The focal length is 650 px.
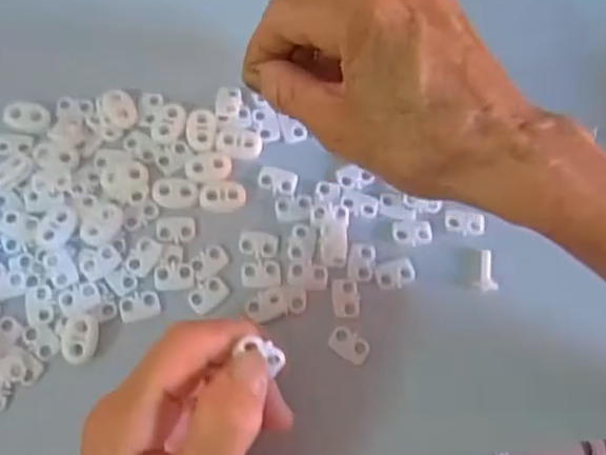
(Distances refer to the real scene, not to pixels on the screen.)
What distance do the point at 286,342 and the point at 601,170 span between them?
5.60 inches

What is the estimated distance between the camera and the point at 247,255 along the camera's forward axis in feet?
1.002

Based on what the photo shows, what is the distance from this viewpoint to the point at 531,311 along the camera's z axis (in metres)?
0.309

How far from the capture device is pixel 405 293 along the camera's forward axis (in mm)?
310

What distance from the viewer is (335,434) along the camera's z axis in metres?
0.284

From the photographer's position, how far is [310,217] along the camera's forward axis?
0.313m

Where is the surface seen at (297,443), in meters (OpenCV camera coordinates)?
(-0.003, 0.093, 0.277)

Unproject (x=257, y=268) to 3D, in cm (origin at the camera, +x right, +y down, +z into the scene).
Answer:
(-2.2, 1.9, 30.3)

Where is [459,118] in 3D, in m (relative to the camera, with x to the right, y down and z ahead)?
(0.053, -0.037, 0.234)

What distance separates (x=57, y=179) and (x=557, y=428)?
249 mm

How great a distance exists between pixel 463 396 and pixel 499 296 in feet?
0.163

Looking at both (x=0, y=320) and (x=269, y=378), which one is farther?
(x=0, y=320)

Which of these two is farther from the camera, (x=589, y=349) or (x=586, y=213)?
(x=589, y=349)

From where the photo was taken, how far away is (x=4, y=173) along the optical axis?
29.9cm

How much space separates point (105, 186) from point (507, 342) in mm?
199

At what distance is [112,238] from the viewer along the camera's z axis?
295mm

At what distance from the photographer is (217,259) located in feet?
0.994

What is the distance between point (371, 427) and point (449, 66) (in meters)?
0.154

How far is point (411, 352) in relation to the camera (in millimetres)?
302

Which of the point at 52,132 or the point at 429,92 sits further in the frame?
the point at 52,132

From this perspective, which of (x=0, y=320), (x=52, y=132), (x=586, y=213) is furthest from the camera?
(x=52, y=132)

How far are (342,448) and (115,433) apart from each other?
4.32 inches

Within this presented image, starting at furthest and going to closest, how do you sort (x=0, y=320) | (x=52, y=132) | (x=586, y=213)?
(x=52, y=132), (x=0, y=320), (x=586, y=213)
